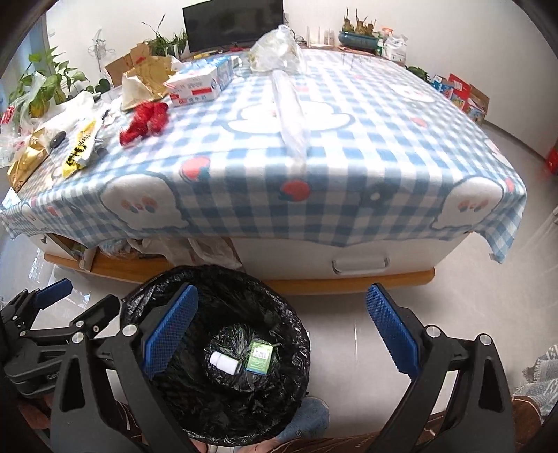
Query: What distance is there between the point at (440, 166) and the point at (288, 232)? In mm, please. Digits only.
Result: 159
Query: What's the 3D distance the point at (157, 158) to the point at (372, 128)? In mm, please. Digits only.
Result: 202
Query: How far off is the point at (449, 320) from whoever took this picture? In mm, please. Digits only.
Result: 474
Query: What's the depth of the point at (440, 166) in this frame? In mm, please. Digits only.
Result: 150
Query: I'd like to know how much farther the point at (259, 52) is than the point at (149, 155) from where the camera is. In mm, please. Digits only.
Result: 95
